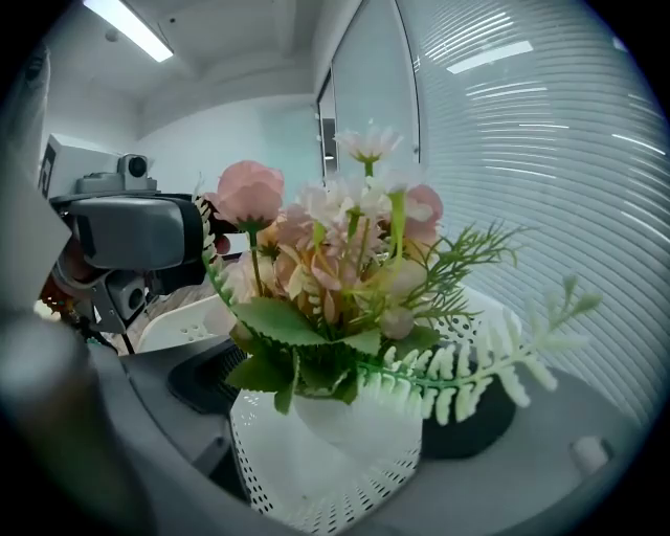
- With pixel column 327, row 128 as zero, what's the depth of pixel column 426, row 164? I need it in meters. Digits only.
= -1.55
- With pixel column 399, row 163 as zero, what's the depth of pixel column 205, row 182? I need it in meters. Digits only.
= 1.35
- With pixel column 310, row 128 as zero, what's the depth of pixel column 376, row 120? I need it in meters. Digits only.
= -1.32
